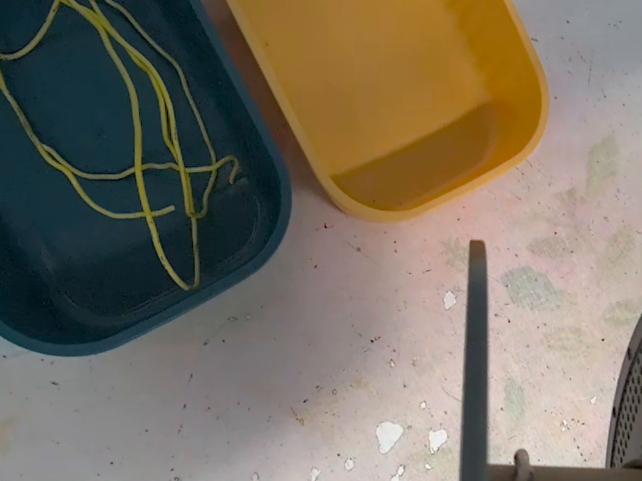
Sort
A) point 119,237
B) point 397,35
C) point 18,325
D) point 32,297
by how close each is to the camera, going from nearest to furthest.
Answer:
point 18,325 → point 32,297 → point 119,237 → point 397,35

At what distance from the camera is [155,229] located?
381 millimetres

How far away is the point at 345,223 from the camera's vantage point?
1.303 feet

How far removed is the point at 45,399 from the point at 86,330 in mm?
48

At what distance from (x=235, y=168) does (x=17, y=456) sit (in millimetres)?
203

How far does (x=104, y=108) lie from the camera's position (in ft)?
1.307

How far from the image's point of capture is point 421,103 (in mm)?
409

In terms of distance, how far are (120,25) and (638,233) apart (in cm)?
39.3

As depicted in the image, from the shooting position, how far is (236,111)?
0.366 m

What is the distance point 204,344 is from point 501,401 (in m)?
0.208

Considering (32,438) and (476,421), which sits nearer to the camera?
(476,421)

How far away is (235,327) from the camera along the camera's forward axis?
0.384 metres

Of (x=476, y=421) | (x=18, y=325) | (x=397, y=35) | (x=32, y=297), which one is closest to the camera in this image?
(x=476, y=421)

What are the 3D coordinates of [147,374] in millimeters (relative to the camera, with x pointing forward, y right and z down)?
(378, -103, 81)

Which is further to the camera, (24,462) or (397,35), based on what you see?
(397,35)

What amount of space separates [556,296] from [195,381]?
26.1 centimetres

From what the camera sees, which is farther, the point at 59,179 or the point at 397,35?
the point at 397,35

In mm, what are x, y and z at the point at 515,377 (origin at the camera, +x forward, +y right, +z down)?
(382, 144, 97)

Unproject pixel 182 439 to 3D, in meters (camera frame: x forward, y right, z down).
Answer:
(0.372, -0.083, 0.120)

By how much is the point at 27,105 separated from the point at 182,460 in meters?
0.222

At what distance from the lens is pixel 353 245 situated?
0.394 metres

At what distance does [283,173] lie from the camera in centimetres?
33.3

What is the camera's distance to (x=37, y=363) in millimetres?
378
